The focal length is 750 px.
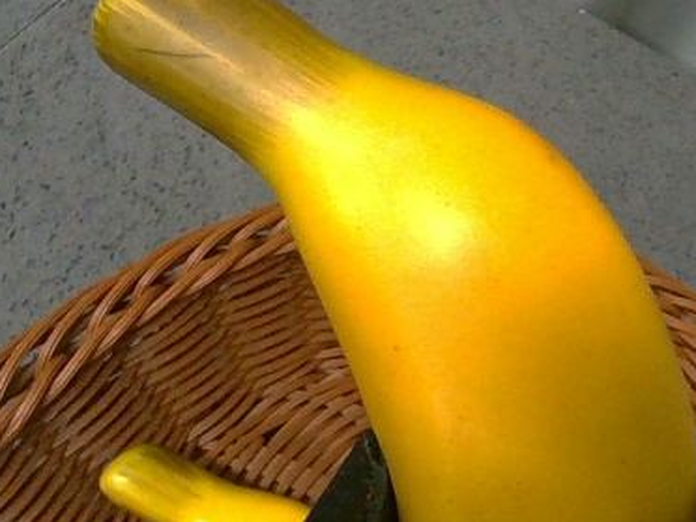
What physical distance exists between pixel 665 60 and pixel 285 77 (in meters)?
0.360

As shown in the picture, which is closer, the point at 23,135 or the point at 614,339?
the point at 614,339

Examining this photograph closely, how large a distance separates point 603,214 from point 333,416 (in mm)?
178

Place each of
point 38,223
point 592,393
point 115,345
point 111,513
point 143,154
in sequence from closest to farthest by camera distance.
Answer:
point 592,393, point 115,345, point 111,513, point 38,223, point 143,154

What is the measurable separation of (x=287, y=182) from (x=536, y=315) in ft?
0.109

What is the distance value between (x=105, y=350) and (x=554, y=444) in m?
0.147

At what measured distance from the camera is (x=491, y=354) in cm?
7.2

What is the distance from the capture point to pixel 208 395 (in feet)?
0.756

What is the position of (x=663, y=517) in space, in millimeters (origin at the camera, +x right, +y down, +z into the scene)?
(32, 26, 72)

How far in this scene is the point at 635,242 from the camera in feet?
1.045

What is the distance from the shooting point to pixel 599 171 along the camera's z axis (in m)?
0.337

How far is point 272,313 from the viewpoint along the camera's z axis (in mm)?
228

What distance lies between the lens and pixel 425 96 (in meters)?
0.087

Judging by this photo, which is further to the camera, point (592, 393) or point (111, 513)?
point (111, 513)

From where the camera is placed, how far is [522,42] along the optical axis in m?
0.374

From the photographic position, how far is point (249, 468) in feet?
0.770

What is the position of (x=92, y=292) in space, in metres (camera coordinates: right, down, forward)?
(-0.065, 0.008, 0.201)

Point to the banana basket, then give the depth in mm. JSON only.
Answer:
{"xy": [14, 440], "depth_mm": 181}
